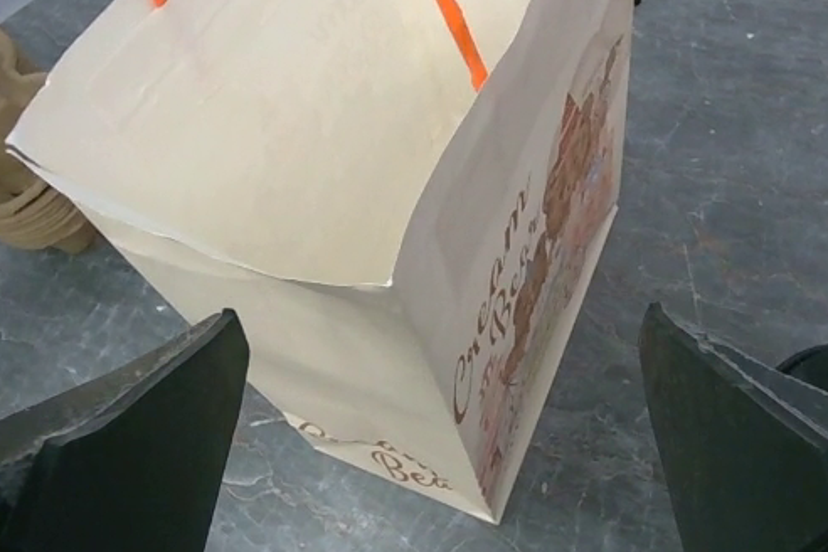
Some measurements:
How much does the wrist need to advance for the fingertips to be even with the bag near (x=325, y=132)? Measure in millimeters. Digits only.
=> 167
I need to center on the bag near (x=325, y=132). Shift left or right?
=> left
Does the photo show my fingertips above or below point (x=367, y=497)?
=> above
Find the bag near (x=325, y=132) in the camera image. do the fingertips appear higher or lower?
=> lower
